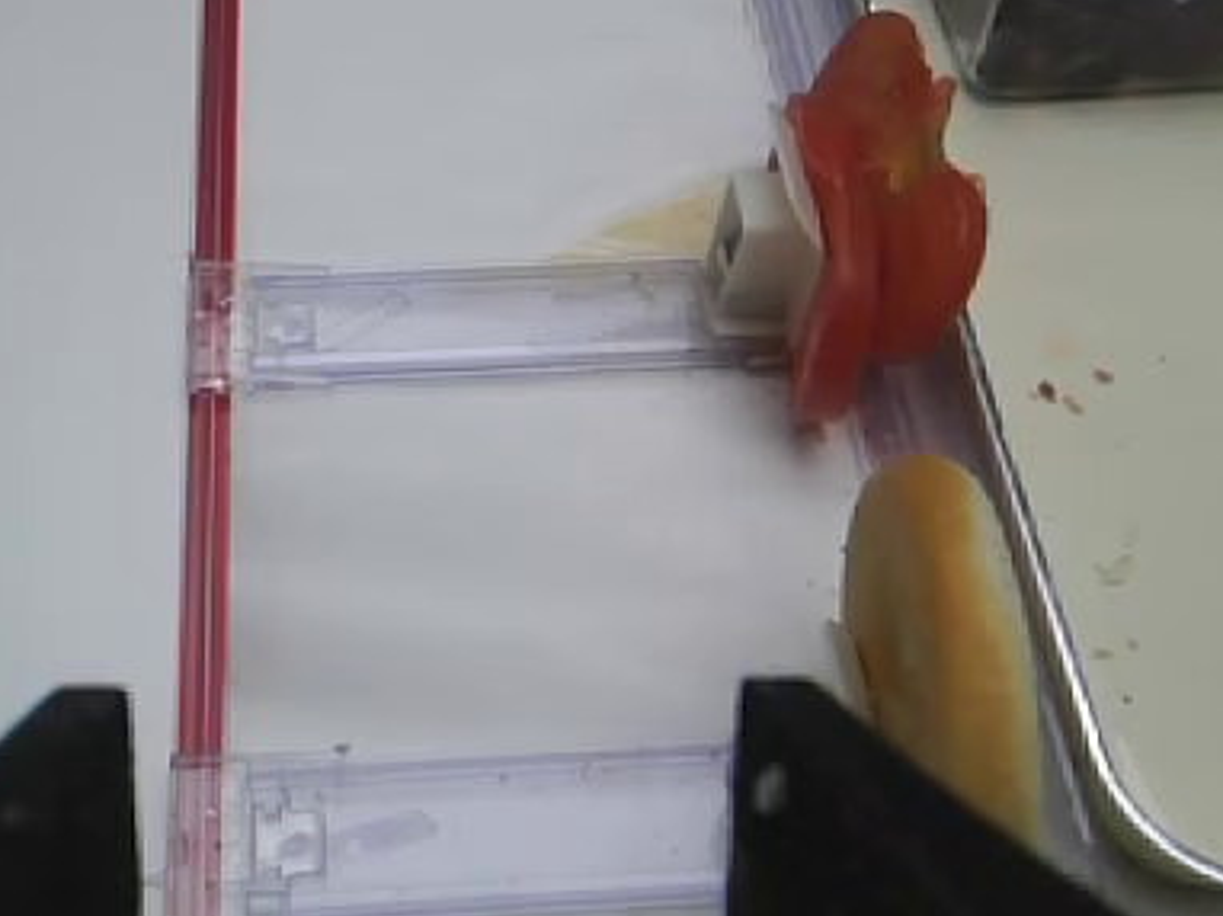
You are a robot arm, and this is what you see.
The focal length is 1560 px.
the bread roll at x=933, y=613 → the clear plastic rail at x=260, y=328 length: 7.9 inches
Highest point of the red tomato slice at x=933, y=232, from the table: 2.2 inches
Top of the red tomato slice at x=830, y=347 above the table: 2.1 inches
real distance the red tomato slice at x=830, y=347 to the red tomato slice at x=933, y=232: 1.4 inches
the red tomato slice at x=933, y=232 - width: 0.9 inches
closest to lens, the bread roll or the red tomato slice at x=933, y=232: The bread roll
